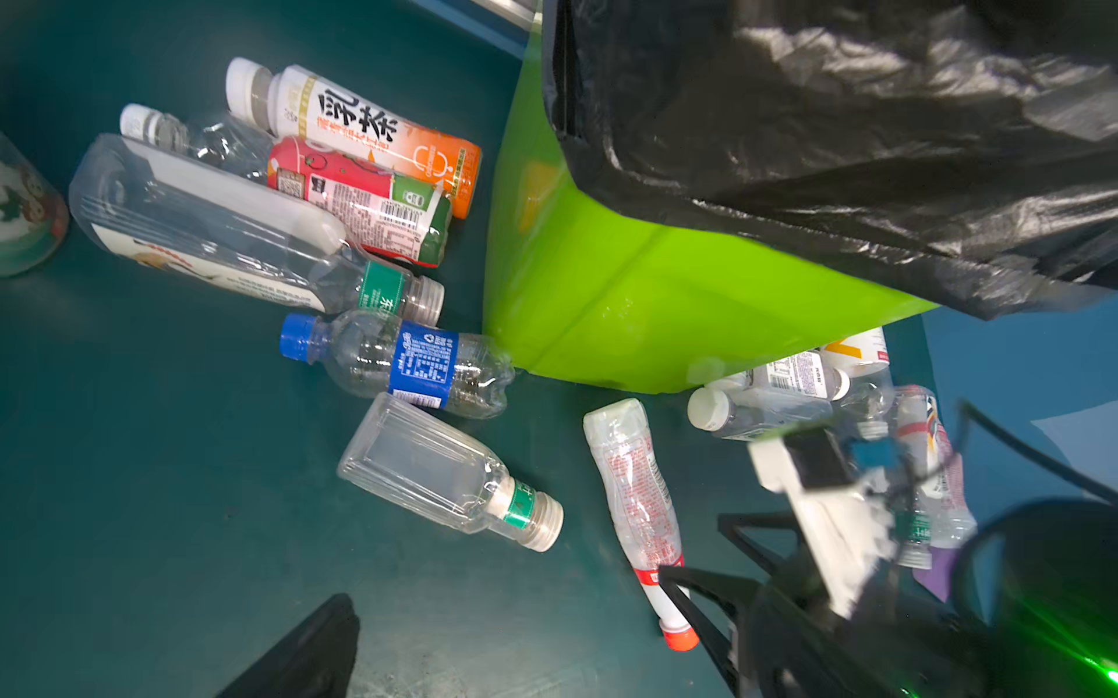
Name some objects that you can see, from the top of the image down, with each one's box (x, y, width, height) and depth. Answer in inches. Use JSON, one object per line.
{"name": "black plastic bag", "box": [543, 0, 575, 318], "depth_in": 4.6}
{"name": "green trash bin", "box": [483, 28, 452, 365], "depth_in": 8.9}
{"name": "orange milk tea bottle", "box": [225, 58, 256, 160], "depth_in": 11.3}
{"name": "clear plastic bottle", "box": [119, 104, 157, 82], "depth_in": 10.5}
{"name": "clear plastic bottle", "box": [69, 134, 375, 191], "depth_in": 8.8}
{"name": "clear plastic bottle", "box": [280, 310, 235, 109], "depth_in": 10.4}
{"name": "clear plastic bottle", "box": [820, 327, 75, 113], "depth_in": 18.3}
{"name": "clear plastic bottle", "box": [688, 352, 162, 88], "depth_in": 15.4}
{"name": "clear plastic bottle", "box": [338, 393, 226, 159], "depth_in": 9.8}
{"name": "clear plastic bottle", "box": [583, 398, 116, 253], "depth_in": 12.3}

